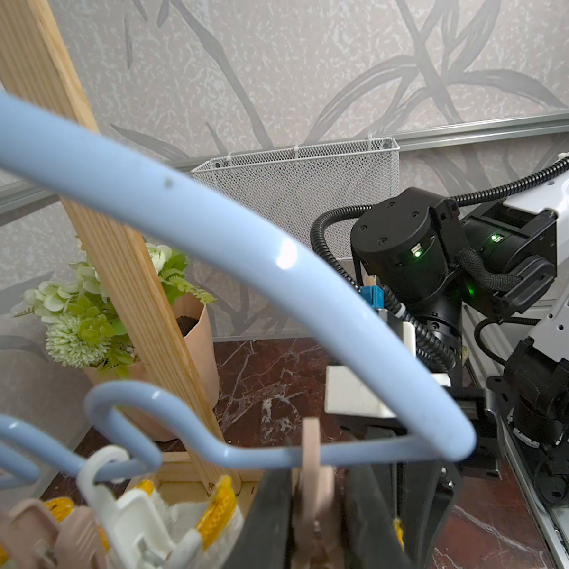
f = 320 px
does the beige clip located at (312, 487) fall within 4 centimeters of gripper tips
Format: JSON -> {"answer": true}
